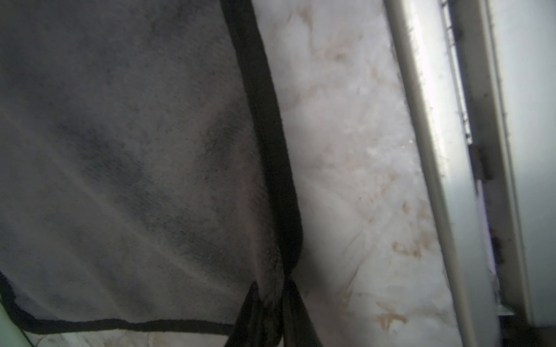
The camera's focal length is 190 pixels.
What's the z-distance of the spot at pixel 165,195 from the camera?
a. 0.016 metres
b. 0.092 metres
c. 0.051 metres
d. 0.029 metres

b

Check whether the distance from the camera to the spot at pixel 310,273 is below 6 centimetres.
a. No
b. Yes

a

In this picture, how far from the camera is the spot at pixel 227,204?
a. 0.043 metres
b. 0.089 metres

b

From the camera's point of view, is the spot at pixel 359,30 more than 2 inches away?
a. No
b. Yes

b

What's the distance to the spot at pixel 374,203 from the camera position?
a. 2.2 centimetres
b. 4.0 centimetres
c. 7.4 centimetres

c

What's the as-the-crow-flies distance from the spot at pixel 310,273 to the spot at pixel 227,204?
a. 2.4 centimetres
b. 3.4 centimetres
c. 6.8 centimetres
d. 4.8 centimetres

d

